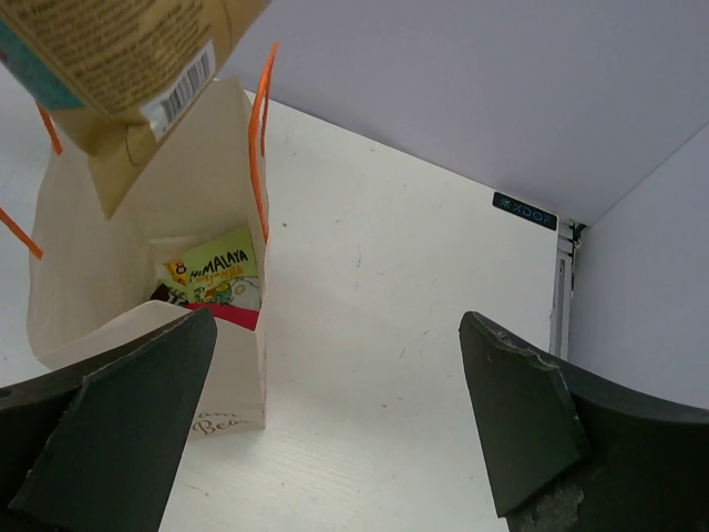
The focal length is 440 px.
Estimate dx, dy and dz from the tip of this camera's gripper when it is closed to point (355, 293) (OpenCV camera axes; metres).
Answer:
(0.006, 0.010, 0.408)

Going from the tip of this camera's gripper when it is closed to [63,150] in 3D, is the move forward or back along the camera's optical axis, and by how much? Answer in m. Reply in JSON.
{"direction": "forward", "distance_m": 0.117}

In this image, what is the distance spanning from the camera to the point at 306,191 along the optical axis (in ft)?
2.05

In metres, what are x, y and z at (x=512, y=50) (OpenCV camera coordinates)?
(0.197, -0.277, 0.537)

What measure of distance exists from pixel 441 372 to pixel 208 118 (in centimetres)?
37.9

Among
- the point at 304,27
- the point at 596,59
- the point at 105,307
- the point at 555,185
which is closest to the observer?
the point at 105,307

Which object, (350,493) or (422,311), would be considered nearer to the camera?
(350,493)

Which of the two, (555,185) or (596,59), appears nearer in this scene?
(596,59)

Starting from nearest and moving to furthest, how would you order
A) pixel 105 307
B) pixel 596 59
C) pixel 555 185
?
pixel 105 307
pixel 596 59
pixel 555 185

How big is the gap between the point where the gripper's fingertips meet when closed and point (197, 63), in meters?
0.13

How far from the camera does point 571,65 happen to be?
0.53m

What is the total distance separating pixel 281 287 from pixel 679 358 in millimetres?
441

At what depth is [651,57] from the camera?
495mm

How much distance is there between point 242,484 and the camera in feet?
1.40

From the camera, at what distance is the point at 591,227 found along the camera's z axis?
706 millimetres

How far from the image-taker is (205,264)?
0.47 m

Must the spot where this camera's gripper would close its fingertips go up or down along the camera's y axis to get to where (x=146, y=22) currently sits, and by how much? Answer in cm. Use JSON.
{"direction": "up", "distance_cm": 11.0}

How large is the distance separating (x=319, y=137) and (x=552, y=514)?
66.0 centimetres

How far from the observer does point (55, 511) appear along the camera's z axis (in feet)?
0.24

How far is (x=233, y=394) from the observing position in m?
0.33

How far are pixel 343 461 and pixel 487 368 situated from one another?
1.248 feet

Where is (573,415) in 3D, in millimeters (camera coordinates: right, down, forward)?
(37, 24, 74)

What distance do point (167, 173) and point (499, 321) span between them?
43.8 cm

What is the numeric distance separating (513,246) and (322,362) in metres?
0.34

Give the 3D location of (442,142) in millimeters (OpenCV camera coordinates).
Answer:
(136, -202, 674)

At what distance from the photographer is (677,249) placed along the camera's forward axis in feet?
1.64

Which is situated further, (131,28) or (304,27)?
(304,27)
